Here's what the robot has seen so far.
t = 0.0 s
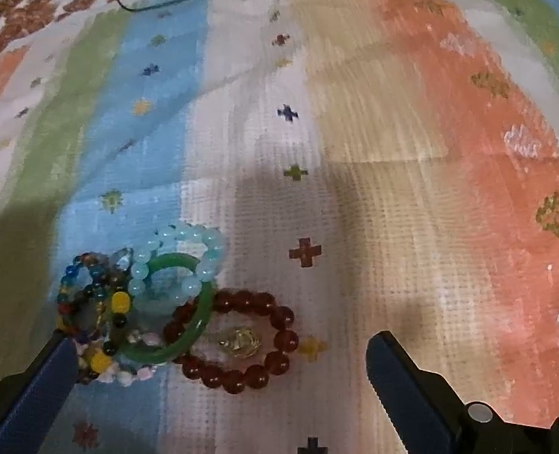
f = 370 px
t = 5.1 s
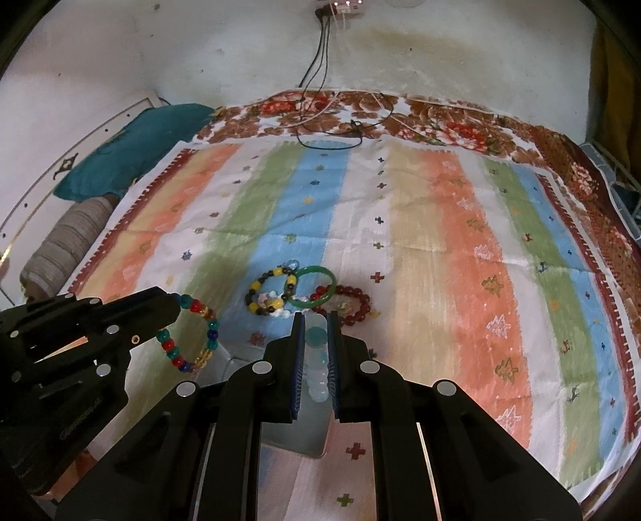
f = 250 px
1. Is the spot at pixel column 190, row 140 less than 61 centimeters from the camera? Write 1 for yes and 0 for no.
0
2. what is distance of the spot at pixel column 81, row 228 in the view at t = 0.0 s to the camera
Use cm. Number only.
25.8
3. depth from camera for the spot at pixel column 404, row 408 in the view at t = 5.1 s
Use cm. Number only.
5.8
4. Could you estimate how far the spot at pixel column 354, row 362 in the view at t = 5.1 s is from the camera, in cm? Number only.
8.4
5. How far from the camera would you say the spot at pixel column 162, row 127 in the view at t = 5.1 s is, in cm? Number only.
69.1
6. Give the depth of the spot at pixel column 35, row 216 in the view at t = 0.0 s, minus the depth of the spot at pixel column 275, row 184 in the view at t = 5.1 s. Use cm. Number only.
-24.5
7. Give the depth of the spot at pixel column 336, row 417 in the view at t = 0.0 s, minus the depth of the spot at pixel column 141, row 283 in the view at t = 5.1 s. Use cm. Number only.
-19.4
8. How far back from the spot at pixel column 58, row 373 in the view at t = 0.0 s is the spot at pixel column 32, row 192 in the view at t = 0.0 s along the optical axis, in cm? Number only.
20.5
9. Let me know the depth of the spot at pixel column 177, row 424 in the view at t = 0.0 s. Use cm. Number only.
18.0
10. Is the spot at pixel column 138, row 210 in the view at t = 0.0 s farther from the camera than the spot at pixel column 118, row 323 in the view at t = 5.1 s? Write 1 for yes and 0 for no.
1
